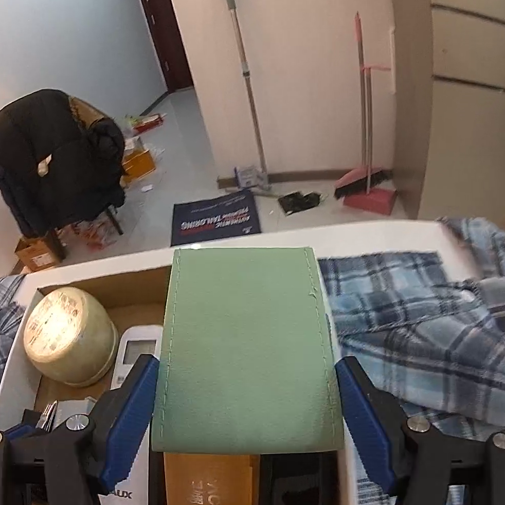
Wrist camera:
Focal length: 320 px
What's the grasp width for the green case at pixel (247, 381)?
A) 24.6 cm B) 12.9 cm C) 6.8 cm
C)
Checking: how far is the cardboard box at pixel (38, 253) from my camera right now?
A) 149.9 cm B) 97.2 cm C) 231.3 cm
A)
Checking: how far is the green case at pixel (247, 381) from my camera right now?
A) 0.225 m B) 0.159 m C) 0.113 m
C)
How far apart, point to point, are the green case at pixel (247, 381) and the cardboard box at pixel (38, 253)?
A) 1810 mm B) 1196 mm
A)
